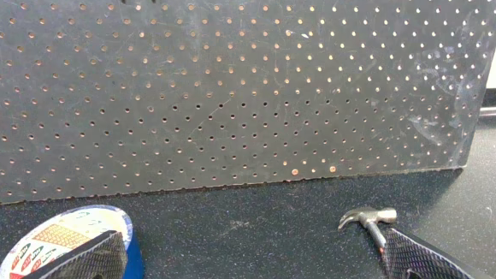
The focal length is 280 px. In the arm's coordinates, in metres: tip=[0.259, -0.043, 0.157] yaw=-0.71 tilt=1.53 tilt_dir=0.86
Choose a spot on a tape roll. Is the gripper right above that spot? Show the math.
Tape roll: pixel (71, 228)
Spot straight below the gripper: below the image
Offset right in the image ≈ -0.159 m
Offset up in the image ≈ 0.098 m
Image right, in the arm's axes = (cos(yaw), sin(yaw)) = (cos(-0.71), sin(-0.71)) = (0.758, -0.652)
Image up, in the arm's axes = (-sin(yaw), cos(yaw)) = (0.652, 0.758)
Move = offset right × image right + offset up × image up = -0.159 × (0.758, -0.652) + 0.098 × (0.652, 0.758) = (-0.057, 0.178) m
Goal = tip + move = (0.259, -0.043) + (-0.057, 0.178) = (0.202, 0.135) m
Distance to move = √((-0.057)² + 0.178²) = 0.187 m
Lined up (within 0.02 m)? 0.187 ≥ 0.02, so no
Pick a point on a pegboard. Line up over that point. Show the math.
Pegboard: pixel (189, 90)
Spot straight below the gripper: below the image
Offset right in the image ≈ -0.077 m
Offset up in the image ≈ 0.224 m
Image right, in the arm's axes = (cos(yaw), sin(yaw)) = (cos(-0.71), sin(-0.71)) = (0.758, -0.652)
Image up, in the arm's axes = (-sin(yaw), cos(yaw)) = (0.652, 0.758)
Move = offset right × image right + offset up × image up = -0.077 × (0.758, -0.652) + 0.224 × (0.652, 0.758) = (0.088, 0.220) m
Goal = tip + move = (0.259, -0.043) + (0.088, 0.220) = (0.347, 0.177) m
Distance to move = √(0.088² + 0.220²) = 0.237 m
Lined up before the move (within 0.02 m)? 0.237 ≥ 0.02, so no
